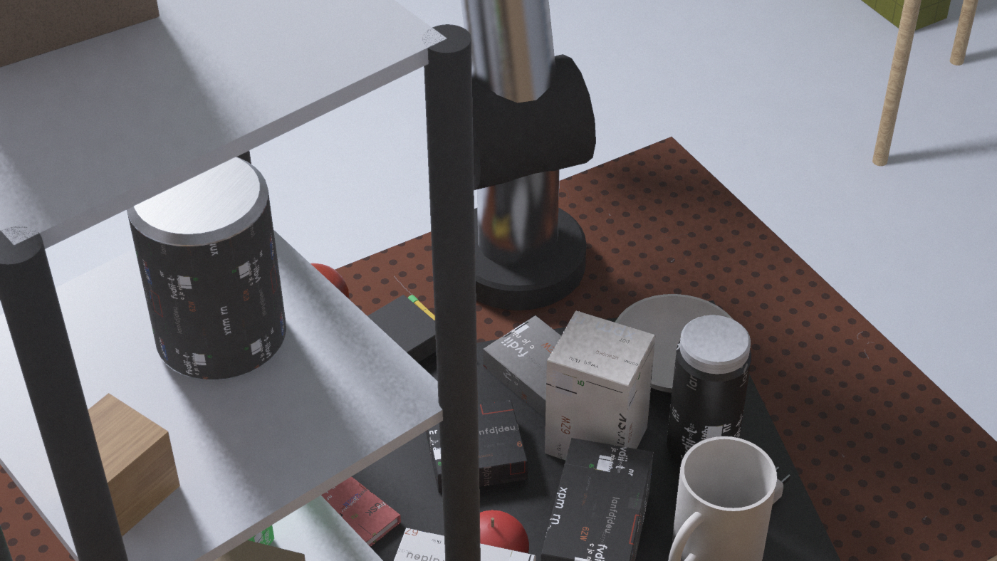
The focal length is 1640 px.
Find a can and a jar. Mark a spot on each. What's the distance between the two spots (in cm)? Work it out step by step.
Can: at (211, 273), depth ~ 84.8 cm
Jar: at (708, 383), depth ~ 140.3 cm
Gap in the image plane ~ 34.1 cm
Depth gap = 140.3 - 84.8 = 55.5 cm
Straight-line distance = sqrt(gap in the image plane**2 + depth gap**2) = sqrt(34.1**2 + 55.5**2) = 65.1 cm
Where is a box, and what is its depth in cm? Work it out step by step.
Location: (598, 384)
Edge pixels: (592, 440), (603, 319)
Apparent size = sqrt((603 - 592)**2 + (440 - 319)**2) = 121 px
Real size ~ 10.9 cm
Depth = focal length * real size / apparent size = 1640 * 10.9 / 121 = 147.7 cm
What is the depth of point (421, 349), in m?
1.583
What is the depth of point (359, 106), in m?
3.233
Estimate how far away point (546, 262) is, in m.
1.644
